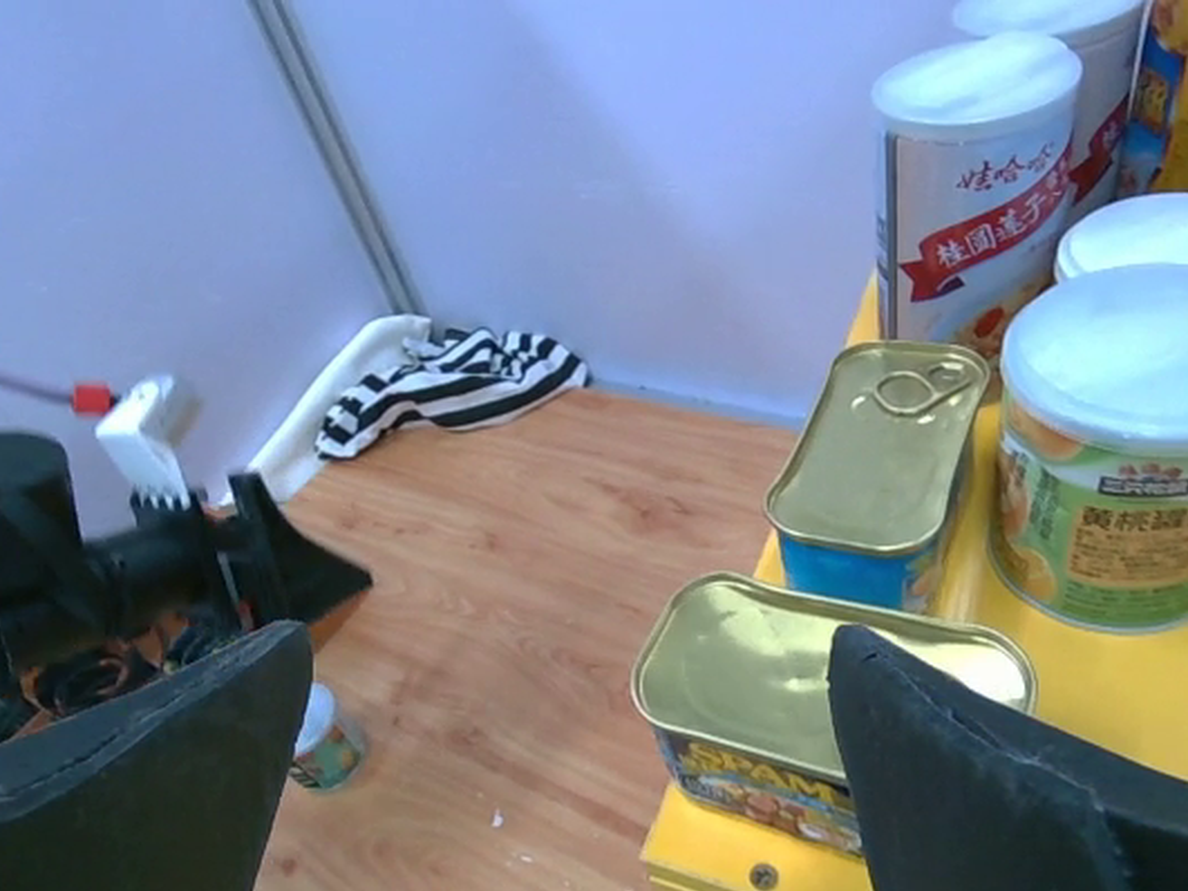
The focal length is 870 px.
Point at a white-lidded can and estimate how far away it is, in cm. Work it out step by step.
Location: (976, 113)
Endpoints: (878, 185), (1067, 202)
Apparent size = sqrt((1067 - 878)^2 + (202 - 185)^2) = 190 px
True size ≈ 6.5 cm
Distance = focal length * true size / apparent size = 870 * 6.5 / 190 = 29.8 cm
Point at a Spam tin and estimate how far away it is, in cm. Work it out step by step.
Location: (862, 504)
Endpoints: (797, 446), (961, 490)
Apparent size = sqrt((961 - 797)^2 + (490 - 446)^2) = 170 px
True size ≈ 5.5 cm
Distance = focal length * true size / apparent size = 870 * 5.5 / 170 = 28.1 cm
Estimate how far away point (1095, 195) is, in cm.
34.8
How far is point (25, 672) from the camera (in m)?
0.45
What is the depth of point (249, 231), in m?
0.95
